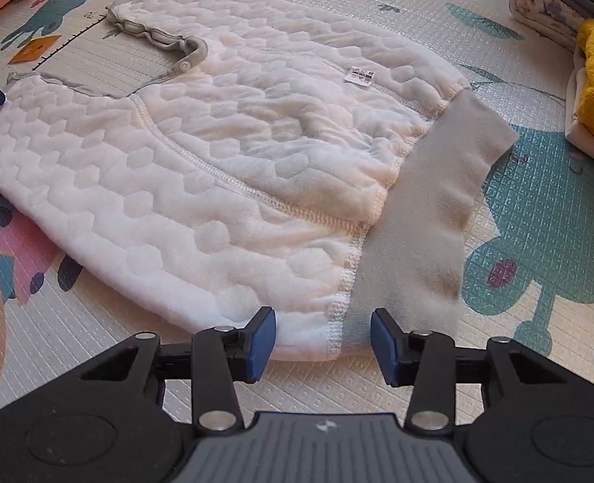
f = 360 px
**Question:** Where in the image can you see the play mat?
**Answer:** x=547, y=316

